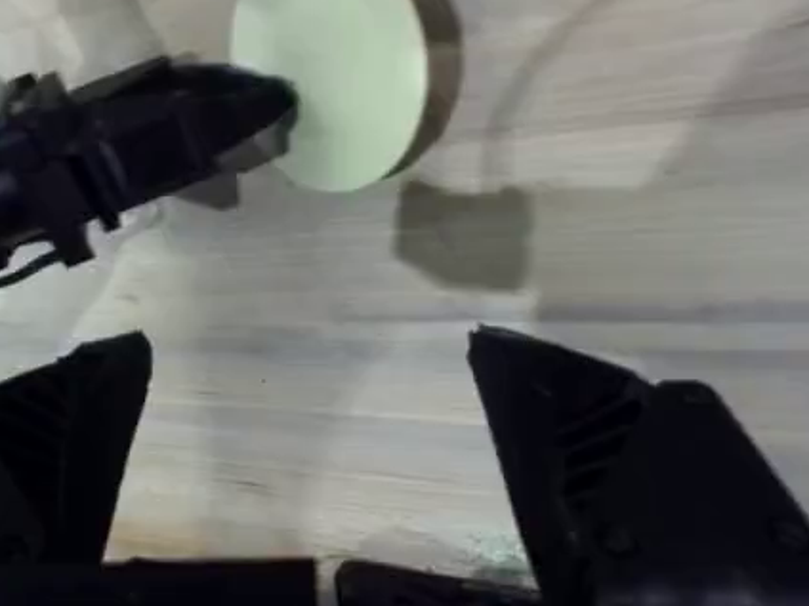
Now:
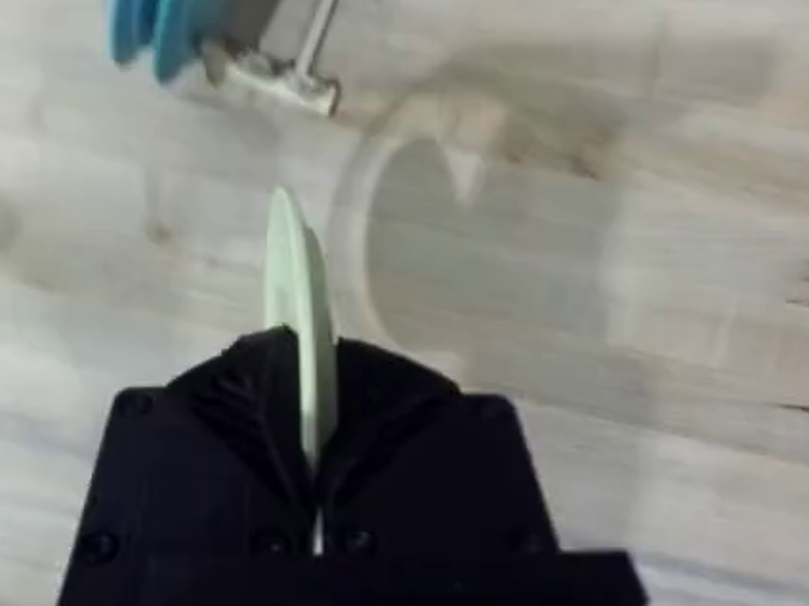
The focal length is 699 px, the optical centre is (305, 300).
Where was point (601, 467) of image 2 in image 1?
[583, 203]
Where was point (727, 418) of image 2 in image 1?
[740, 72]
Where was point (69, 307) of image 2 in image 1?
hidden
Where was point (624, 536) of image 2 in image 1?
[648, 290]
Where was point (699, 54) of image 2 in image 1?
out of view
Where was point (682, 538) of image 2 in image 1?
[732, 272]
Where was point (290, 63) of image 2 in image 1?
out of view
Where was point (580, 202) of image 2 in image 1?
out of view
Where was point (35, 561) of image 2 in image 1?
hidden
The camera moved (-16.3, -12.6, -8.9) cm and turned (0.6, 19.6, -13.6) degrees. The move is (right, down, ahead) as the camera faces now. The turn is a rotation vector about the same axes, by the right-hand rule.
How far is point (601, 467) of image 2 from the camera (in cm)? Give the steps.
Match in image 1: (583, 203)
Lens distortion: small
Without the rotation = (583, 203) rotated by (-0.6, -19.6, 13.6) degrees = (345, 253)
Disparity in x = 345 - 601 = -256 px
Pixels from centre = 345 - 305 = 40 px
Depth = (focal length * move right - pixels from centre * move ahead) / disparity = (699 * (-16.3) - 40 * (-8.9)) / (-256) = (-11393.7 - (-356)) / (-256) = -11037.7 / (-256) = 43.1 cm
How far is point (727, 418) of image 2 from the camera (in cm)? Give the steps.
Match in image 1: (740, 72)
Lens distortion: small
Without the rotation = (740, 72) rotated by (-0.6, -19.6, 13.6) degrees = (491, 179)
Disparity in y = 179 - 418 = -239 px
Pixels from centre = 179 - 300 = -121 px
Depth = (focal length * move down - pixels from centre * move ahead) / disparity = (699 * (-12.6) - (-121) * (-8.9)) / (-239) = (-8807.4 - 1076.9) / (-239) = -9884.3 / (-239) = 41.4 cm
